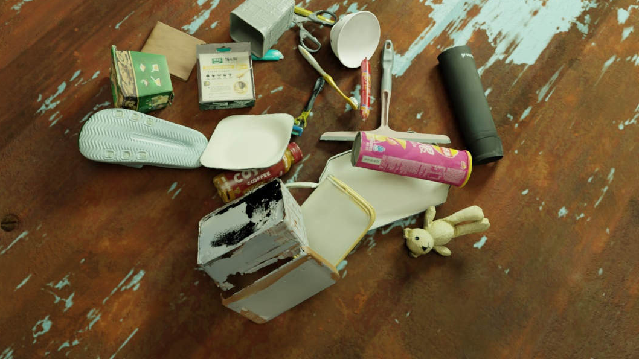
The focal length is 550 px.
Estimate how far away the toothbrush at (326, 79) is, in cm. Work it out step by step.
Opposite edges: (298, 46), (357, 108)
Actual span across the line of sight ≈ 17.9 cm
Span in the image = √((357 - 298)² + (108 - 46)²) = 86 px
Distance = focal length · actual span / span in the image = 550 · 17.9 / 86 = 114.5 cm
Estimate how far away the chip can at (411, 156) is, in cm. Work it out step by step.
Opposite edges: (352, 148), (471, 170)
Actual span across the line of sight ≈ 22.9 cm
Span in the image = √((471 - 352)² + (170 - 148)²) = 121 px
Distance = focal length · actual span / span in the image = 550 · 22.9 / 121 = 104.1 cm
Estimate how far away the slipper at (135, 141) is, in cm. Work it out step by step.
Opposite edges: (80, 131), (204, 148)
Actual span across the line of sight ≈ 24.0 cm
Span in the image = √((204 - 80)² + (148 - 131)²) = 125 px
Distance = focal length · actual span / span in the image = 550 · 24.0 / 125 = 105.6 cm
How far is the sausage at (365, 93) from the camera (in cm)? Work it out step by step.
Opposite edges: (365, 57), (365, 120)
Actual span across the line of sight ≈ 12.8 cm
Span in the image = 120 - 57 = 63 px
Distance = focal length · actual span / span in the image = 550 · 12.8 / 63 = 111.7 cm
